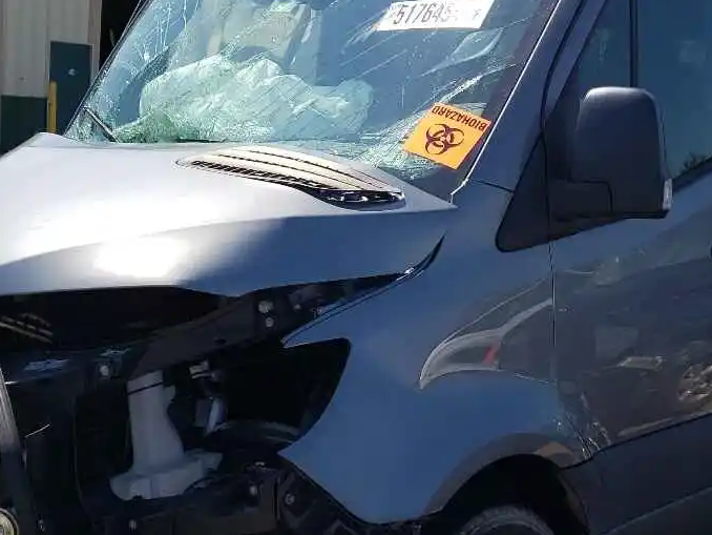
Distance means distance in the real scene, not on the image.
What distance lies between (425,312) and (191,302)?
532 mm

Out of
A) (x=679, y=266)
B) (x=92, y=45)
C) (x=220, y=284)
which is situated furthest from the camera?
(x=92, y=45)

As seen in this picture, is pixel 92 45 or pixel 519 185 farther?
pixel 92 45

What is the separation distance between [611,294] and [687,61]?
0.83 m

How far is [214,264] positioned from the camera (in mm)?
2913

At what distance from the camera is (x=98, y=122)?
4.26 metres

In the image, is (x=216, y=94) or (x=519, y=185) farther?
(x=216, y=94)

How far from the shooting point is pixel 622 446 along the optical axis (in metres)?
3.72

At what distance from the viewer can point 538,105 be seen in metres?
3.42

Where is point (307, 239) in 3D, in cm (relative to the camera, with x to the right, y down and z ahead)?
(-10, -6, 300)

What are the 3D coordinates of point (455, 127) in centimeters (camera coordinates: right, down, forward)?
(25, -35, 339)

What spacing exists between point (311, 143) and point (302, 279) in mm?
721

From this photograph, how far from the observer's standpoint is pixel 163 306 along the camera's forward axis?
3.00 metres

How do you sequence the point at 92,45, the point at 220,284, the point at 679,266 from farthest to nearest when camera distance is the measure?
the point at 92,45 > the point at 679,266 > the point at 220,284

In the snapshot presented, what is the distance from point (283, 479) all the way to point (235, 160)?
92 cm

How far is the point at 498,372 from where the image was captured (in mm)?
3283

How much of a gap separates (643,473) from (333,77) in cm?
142

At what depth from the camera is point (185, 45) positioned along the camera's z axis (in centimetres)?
437

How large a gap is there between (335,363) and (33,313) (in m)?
0.69

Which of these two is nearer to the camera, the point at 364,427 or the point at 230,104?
the point at 364,427

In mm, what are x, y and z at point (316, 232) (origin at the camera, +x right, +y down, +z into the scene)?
(-84, -76, 3015)

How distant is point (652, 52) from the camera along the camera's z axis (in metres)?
3.82

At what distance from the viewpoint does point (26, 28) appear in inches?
991
